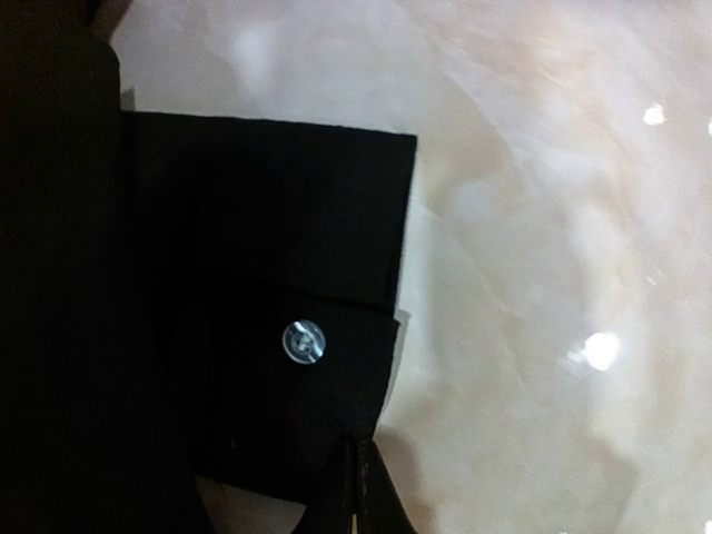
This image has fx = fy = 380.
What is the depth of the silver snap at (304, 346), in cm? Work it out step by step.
True size ≈ 1.2 cm
Opposite edges: (304, 319), (304, 364)
Size in the image = 364 - 319 = 45 px
Distance from the camera = focal length · true size / size in the image = 380 · 1.2 / 45 = 10.1 cm
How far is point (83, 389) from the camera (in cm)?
7.2
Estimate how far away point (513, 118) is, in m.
0.095
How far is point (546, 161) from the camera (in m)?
0.093
